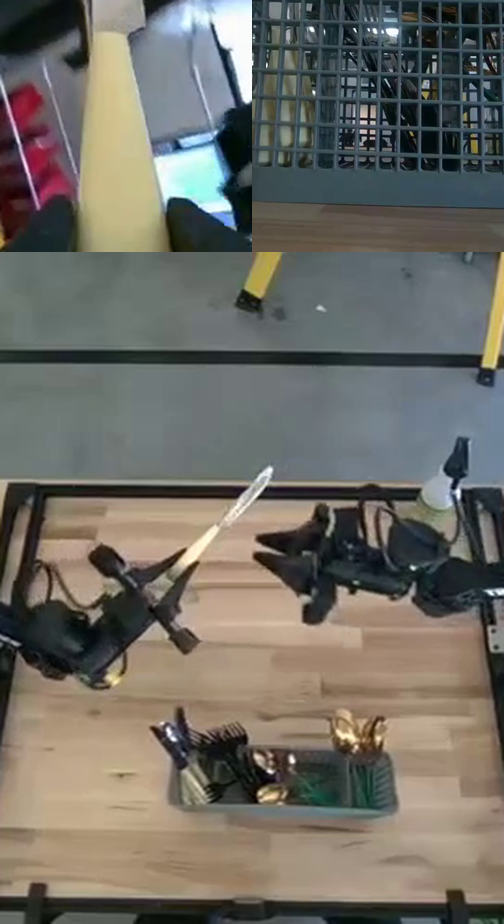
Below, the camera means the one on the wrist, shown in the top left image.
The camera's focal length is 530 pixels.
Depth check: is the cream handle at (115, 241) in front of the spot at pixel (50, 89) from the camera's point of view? yes
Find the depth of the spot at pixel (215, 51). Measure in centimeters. 364 centimeters or so.
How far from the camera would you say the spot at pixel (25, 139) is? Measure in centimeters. Depth: 390 centimeters.
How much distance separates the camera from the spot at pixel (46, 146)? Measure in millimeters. About 3923 millimeters from the camera.
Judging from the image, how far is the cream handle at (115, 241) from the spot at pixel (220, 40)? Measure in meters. Close to 3.61 meters.
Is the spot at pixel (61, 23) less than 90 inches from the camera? no
